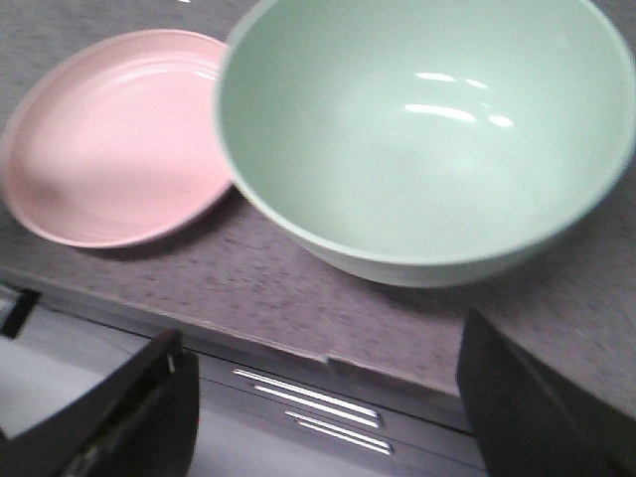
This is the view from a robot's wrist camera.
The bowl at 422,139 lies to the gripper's right.
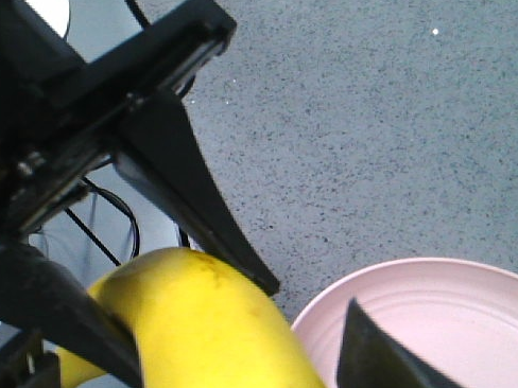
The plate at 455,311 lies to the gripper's right.
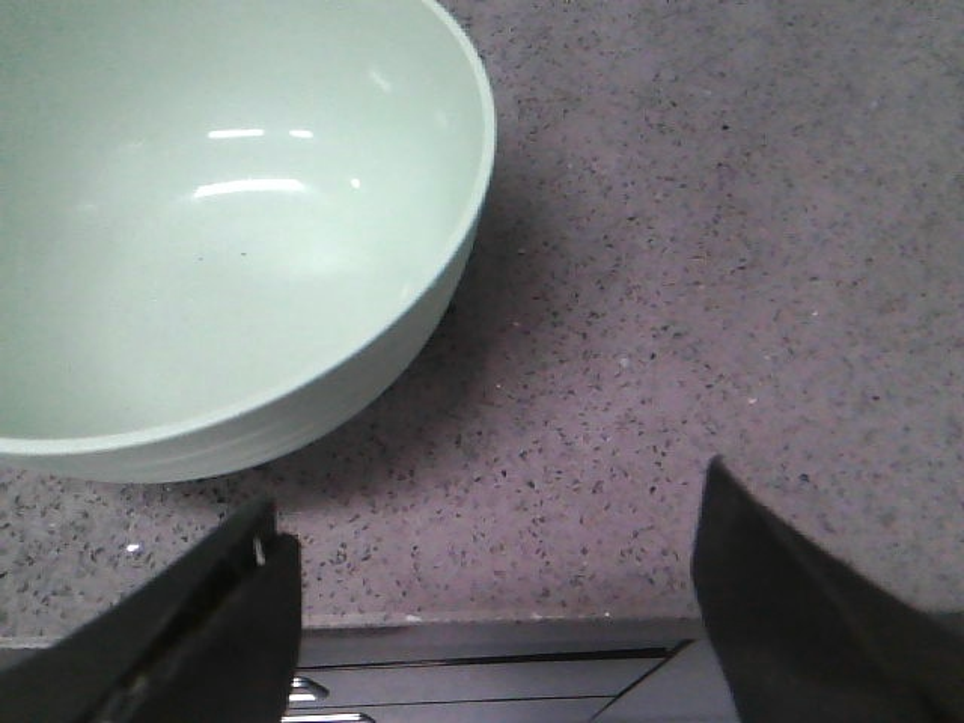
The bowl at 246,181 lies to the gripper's left.
